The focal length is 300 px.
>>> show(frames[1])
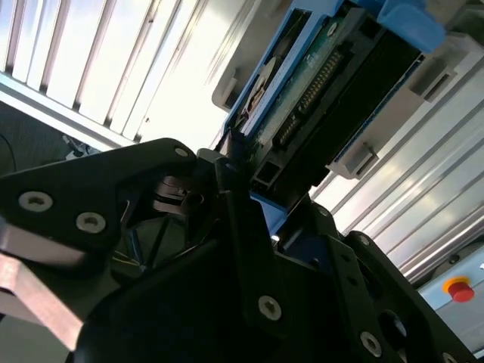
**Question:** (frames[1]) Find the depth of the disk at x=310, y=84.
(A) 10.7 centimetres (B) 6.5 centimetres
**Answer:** A

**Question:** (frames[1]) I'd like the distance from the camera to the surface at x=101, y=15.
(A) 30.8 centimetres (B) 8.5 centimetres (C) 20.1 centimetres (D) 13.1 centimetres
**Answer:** A

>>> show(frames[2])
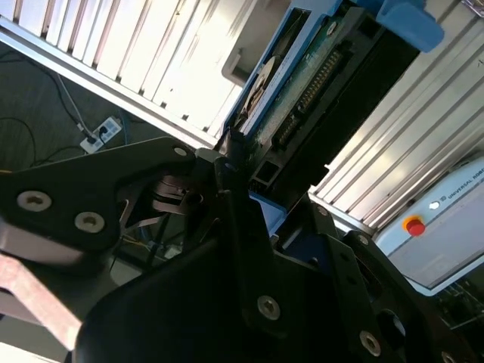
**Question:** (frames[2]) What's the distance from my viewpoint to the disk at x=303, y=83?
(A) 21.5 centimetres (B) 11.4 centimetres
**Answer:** B

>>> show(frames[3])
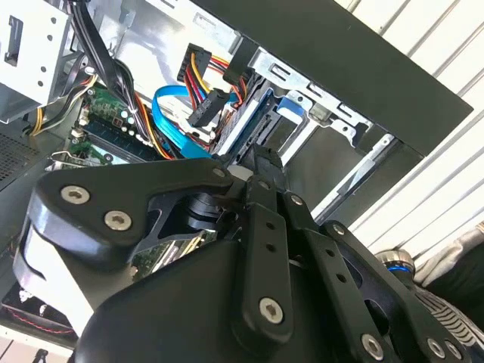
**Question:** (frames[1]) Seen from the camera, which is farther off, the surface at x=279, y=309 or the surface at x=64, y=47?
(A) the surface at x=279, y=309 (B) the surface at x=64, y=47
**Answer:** B

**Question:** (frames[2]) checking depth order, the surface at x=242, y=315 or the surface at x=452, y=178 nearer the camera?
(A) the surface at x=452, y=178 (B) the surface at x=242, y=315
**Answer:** B

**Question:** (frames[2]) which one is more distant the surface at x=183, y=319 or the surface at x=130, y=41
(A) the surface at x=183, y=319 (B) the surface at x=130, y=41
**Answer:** B

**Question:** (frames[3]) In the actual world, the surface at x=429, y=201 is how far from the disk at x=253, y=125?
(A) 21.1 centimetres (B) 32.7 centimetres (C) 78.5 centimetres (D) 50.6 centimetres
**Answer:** B

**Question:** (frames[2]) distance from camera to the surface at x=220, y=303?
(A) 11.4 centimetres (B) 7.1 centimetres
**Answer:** B

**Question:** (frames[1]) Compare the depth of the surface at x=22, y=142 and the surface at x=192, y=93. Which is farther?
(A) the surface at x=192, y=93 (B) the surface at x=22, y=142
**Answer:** B

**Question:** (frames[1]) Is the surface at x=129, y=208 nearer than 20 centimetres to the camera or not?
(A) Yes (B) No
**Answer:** A

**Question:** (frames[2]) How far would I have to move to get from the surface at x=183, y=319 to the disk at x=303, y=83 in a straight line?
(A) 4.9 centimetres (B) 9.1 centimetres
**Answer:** B

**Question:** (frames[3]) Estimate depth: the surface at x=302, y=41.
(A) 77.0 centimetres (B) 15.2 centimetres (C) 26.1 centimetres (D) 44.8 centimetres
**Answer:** B

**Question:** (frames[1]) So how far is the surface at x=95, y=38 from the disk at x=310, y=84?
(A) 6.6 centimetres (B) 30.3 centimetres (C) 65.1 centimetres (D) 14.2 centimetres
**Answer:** B

